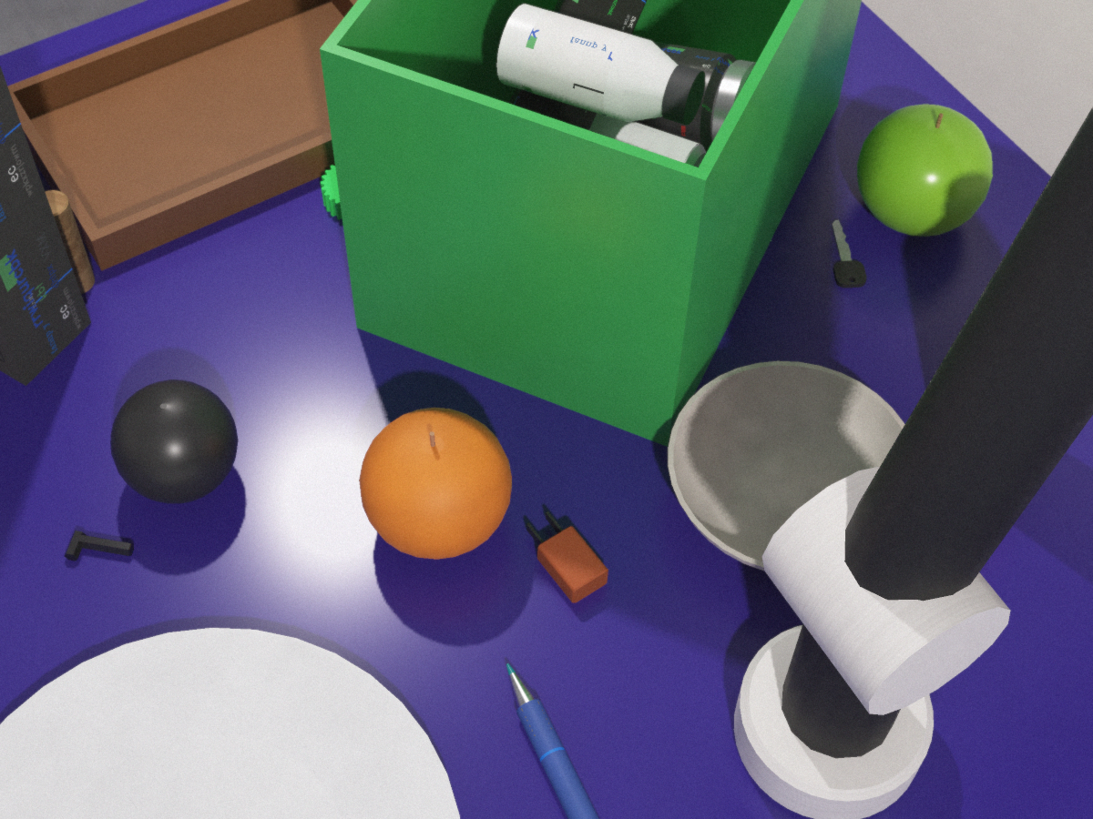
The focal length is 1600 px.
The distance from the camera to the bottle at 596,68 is 85.7 centimetres.
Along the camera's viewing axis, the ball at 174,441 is 83.2 centimetres out.
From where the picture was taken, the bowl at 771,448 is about 90.4 centimetres away.
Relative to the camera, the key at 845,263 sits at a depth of 98.4 centimetres.
